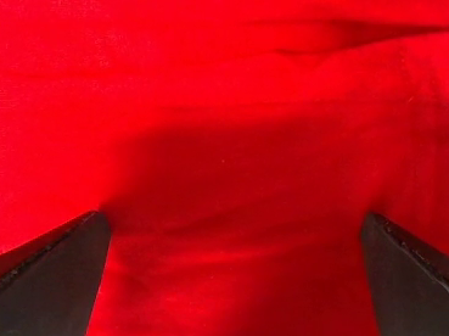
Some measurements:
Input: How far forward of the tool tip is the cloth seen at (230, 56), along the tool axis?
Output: That'd be 28 mm.
